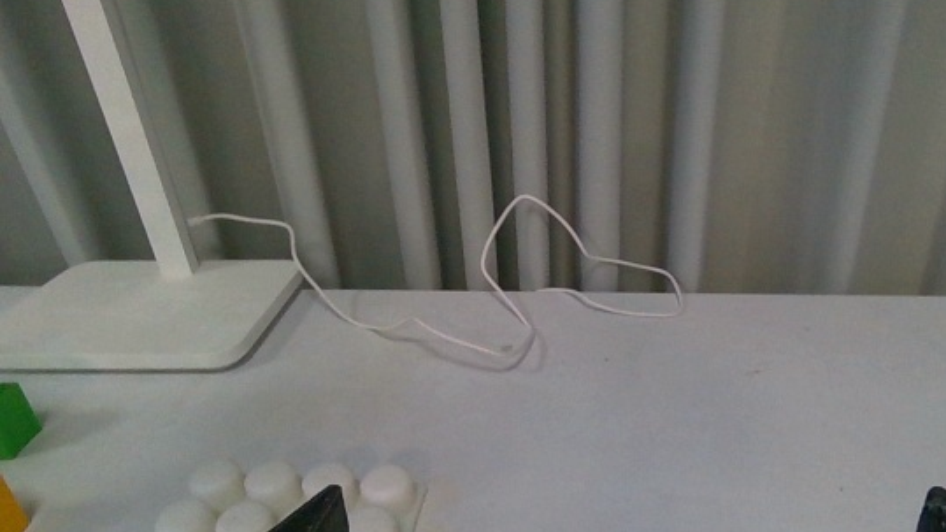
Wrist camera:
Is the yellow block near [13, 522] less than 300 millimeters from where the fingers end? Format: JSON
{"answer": false}
